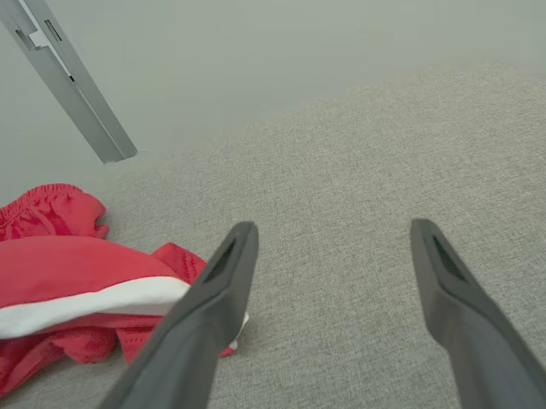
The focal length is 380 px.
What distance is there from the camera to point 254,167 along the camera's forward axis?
1.106ft

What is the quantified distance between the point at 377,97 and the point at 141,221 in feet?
0.83

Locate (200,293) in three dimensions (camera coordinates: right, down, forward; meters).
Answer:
(-0.015, 0.019, 0.084)

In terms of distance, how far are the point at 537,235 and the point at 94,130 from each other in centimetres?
77.7

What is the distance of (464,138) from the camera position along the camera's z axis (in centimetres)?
28.1

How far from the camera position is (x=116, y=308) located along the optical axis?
199mm

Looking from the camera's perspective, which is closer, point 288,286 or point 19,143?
point 288,286

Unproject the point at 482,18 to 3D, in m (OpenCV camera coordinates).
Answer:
(0.419, -0.372, 0.713)

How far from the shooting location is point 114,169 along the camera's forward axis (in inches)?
17.69

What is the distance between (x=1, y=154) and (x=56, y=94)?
174 millimetres

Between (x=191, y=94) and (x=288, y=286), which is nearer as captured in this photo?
(x=288, y=286)

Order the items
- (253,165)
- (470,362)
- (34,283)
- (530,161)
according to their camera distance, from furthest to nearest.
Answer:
(253,165) → (530,161) → (34,283) → (470,362)

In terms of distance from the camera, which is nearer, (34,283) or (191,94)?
(34,283)

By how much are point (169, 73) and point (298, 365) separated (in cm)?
66.1

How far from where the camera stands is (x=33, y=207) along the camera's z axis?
316 millimetres

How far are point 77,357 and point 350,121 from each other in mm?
278

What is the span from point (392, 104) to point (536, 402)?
33.8 centimetres

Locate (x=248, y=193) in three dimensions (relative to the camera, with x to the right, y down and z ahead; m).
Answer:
(-0.018, -0.008, 0.309)

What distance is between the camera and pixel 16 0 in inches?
25.40

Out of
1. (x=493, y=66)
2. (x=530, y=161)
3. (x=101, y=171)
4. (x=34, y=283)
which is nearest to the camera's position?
(x=34, y=283)

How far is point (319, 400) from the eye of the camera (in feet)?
0.56

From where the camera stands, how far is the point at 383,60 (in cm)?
74.5

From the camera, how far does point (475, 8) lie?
2.302 ft
